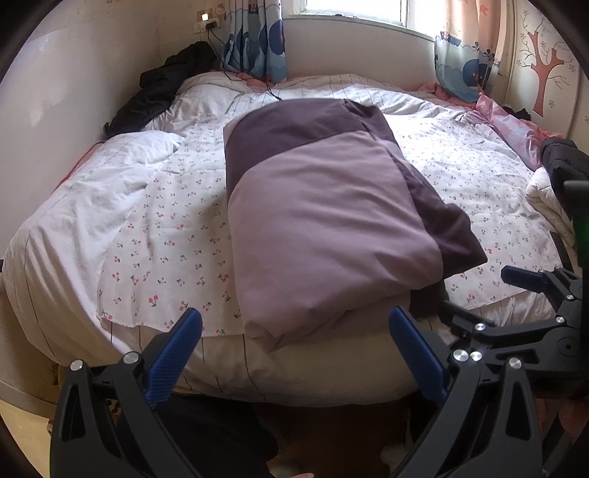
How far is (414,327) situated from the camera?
0.085m

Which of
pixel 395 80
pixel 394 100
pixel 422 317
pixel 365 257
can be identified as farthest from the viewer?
pixel 395 80

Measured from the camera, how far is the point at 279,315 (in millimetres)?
169

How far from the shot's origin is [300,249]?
0.599 feet

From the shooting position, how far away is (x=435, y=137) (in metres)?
0.590

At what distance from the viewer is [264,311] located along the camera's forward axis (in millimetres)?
175

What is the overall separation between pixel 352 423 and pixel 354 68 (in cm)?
150.8

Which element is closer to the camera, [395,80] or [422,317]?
[422,317]

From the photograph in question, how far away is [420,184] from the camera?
0.703ft

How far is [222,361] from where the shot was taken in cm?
23.2

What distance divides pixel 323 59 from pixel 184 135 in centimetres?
81.6

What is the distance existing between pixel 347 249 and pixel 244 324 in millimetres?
108

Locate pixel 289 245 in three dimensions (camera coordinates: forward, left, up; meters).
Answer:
(0.186, 0.004, 0.001)

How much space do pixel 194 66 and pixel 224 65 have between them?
0.148 metres

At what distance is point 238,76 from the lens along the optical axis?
81.5 cm

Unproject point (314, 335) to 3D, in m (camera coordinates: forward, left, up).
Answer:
(0.218, -0.019, -0.090)

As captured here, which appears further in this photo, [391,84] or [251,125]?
[391,84]

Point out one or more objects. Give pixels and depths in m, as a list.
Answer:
- padded lilac-and-dark-purple jacket (323, 221): 0.192 m
